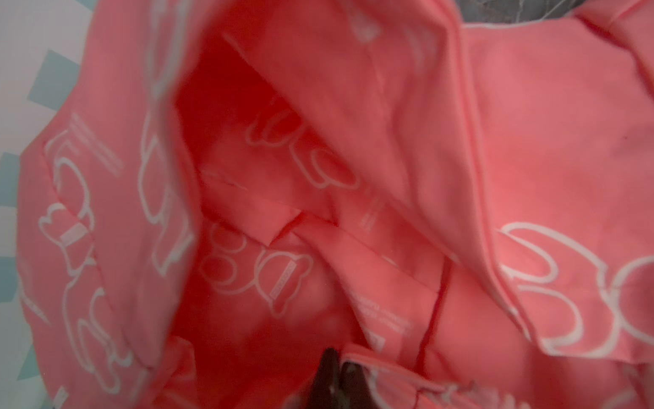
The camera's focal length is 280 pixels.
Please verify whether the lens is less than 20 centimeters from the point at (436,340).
Yes
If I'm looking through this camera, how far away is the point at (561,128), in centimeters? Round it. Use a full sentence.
In camera coordinates, the point at (561,128) has a depth of 9 centimeters.
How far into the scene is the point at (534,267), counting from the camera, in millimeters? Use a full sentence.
The camera is separated from the point at (534,267) by 86 millimeters.
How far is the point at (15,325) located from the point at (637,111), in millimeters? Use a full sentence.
The distance from the point at (15,325) to the point at (637,111) is 352 millimeters.
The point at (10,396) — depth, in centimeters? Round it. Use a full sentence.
Seen from the camera, the point at (10,396) lies at a depth of 21 centimeters.
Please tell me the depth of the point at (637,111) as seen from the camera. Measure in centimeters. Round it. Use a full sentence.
The point at (637,111) is at a depth of 9 centimeters.
